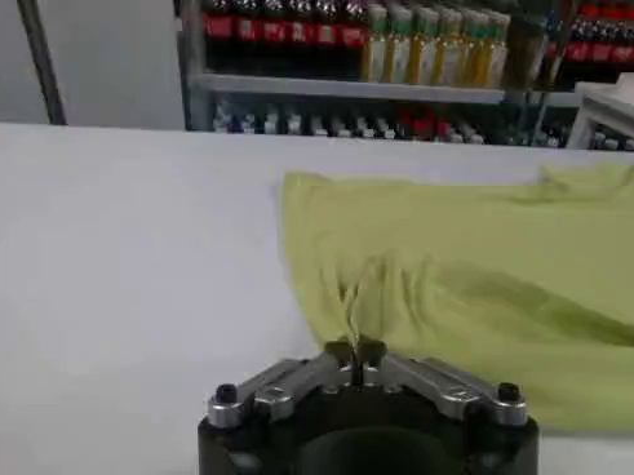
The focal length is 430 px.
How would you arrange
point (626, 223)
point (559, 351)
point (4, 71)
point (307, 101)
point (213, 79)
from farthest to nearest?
1. point (4, 71)
2. point (307, 101)
3. point (213, 79)
4. point (626, 223)
5. point (559, 351)

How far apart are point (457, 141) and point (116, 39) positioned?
4.250 ft

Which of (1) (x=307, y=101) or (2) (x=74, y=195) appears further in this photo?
(1) (x=307, y=101)

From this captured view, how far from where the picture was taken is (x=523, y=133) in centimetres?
124.1

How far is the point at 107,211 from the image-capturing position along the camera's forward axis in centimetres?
37.0

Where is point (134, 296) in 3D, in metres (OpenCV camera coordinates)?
(-0.117, 0.038, 0.277)

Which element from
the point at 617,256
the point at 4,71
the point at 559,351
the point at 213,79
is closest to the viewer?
the point at 559,351

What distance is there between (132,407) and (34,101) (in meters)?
1.905

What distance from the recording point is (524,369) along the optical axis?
0.763 ft

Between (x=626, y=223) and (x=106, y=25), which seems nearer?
(x=626, y=223)

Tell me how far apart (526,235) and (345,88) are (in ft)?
3.041

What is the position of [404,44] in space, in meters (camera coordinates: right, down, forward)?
(0.245, -0.539, 1.189)

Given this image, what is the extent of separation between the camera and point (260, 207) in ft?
1.292

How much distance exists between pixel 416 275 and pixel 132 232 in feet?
0.733

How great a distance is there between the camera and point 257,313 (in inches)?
10.62

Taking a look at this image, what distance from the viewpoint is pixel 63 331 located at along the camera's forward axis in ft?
0.810

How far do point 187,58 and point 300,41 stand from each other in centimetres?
30.2

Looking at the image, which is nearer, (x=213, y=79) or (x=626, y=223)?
(x=626, y=223)

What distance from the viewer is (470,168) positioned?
1.663 feet

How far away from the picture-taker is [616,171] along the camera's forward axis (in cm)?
50.9

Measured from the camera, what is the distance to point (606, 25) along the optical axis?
1233mm

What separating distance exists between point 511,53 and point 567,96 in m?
0.203

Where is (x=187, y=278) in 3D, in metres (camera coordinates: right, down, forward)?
(-0.089, 0.028, 0.296)
